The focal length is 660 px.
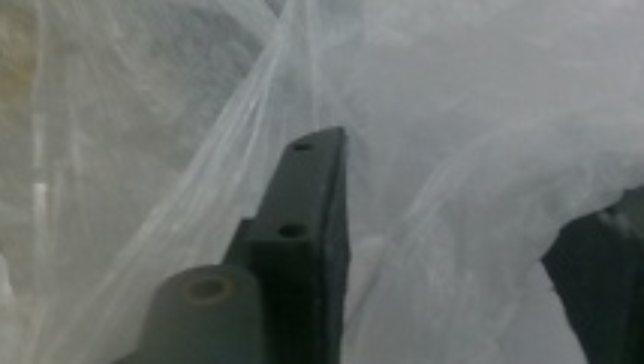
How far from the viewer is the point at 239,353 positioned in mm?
61

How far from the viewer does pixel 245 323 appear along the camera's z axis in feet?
0.215

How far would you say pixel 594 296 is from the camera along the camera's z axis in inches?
3.23

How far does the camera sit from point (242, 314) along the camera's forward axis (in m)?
0.067

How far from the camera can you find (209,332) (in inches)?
2.55
